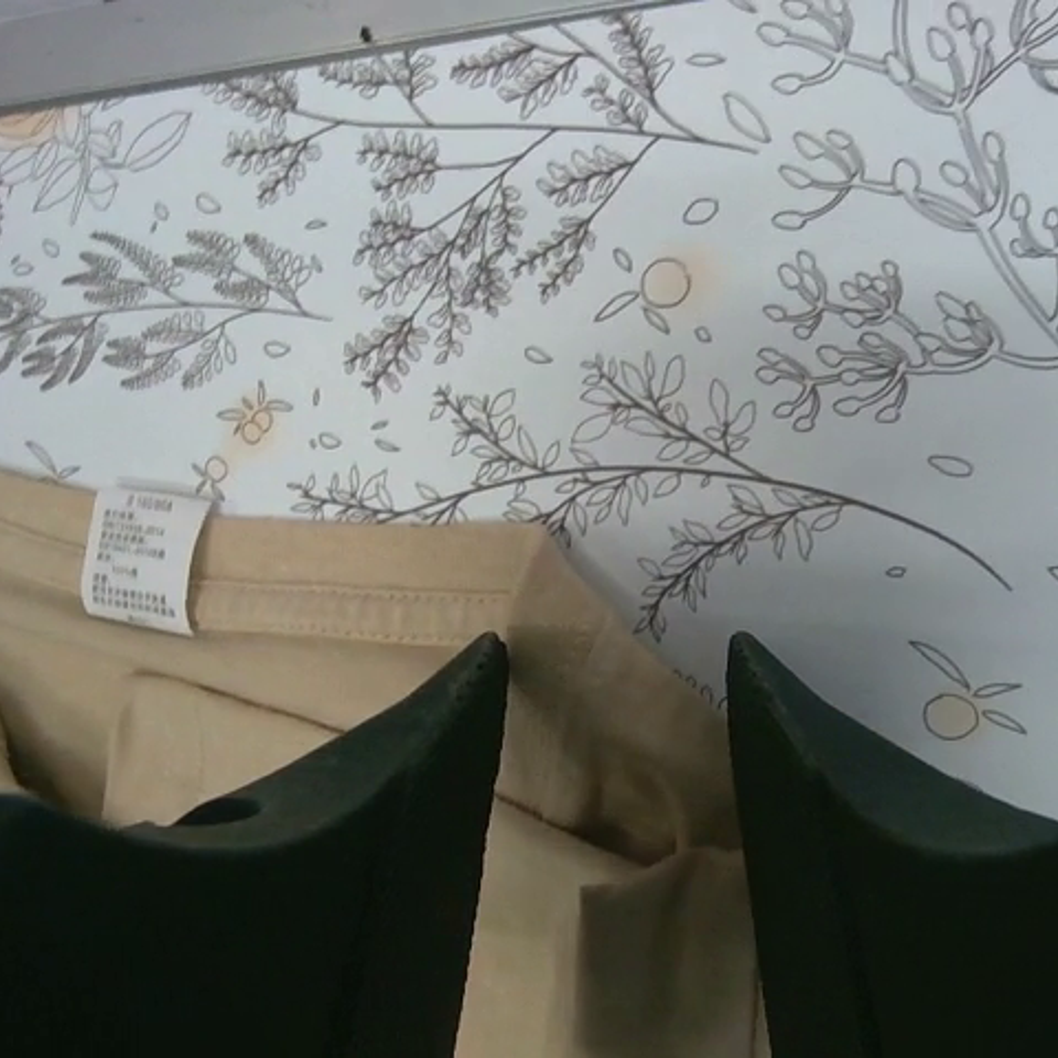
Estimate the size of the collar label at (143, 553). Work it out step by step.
Real size ≈ 3.1 cm
Edge pixels: (134, 622), (152, 491)
Size in pixels = sqrt((152 - 134)^2 + (622 - 491)^2) = 132 px
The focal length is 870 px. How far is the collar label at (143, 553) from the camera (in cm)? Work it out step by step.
Depth = focal length * real size / size in pixels = 870 * 3.1 / 132 = 20.4 cm
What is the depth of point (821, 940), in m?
0.077
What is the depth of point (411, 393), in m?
0.173
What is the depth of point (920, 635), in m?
0.145
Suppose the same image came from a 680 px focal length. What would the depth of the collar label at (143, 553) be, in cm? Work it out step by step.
Depth = focal length * real size / size in pixels = 680 * 3.1 / 132 = 16.0 cm
